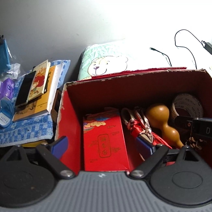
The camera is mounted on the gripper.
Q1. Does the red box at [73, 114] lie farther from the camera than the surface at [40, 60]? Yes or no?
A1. no

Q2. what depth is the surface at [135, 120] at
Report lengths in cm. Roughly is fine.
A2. About 24 cm from the camera.

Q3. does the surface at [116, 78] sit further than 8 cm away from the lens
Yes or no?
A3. yes

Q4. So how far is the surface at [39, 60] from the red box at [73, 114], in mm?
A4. approx 567 mm

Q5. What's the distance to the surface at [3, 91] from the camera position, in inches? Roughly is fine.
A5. The surface at [3, 91] sits about 17 in away.

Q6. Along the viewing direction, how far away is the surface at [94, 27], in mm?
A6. It's roughly 491 mm from the lens.

